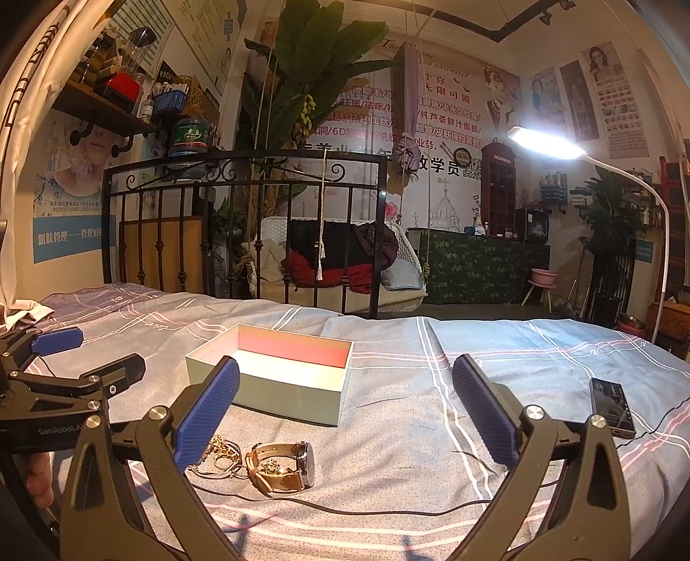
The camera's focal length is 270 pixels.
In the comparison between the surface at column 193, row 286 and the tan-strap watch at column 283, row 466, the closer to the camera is the tan-strap watch at column 283, row 466.
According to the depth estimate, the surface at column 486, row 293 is 8ft from the camera.
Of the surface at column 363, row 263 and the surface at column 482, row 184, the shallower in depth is the surface at column 363, row 263.
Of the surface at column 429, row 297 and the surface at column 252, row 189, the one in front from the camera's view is the surface at column 252, row 189.
